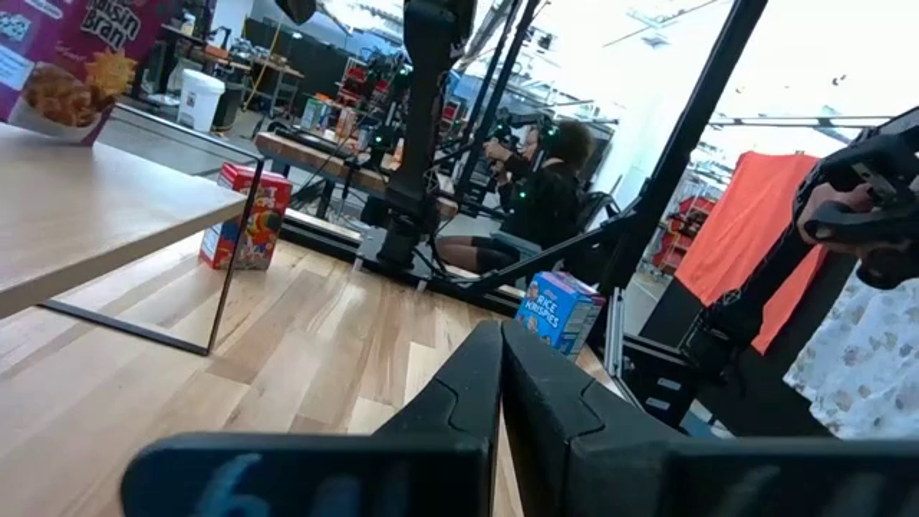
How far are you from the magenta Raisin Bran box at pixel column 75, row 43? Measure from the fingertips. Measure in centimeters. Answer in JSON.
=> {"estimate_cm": 34.2}
